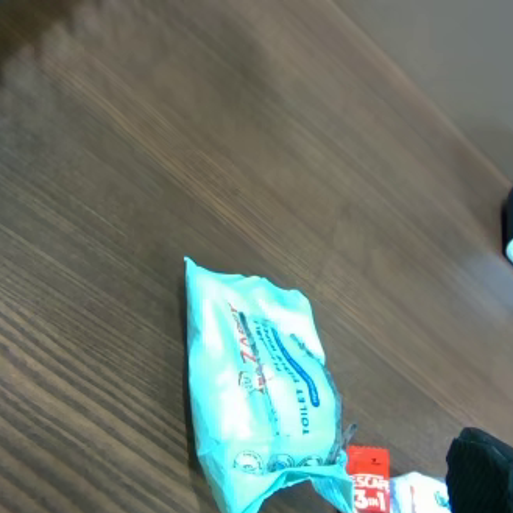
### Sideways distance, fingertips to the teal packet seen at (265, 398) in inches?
Probably 1.3 inches to the right.

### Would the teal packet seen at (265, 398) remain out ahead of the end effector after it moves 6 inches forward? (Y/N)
N

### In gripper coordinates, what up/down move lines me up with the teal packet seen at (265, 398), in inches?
Move 2.5 inches down.

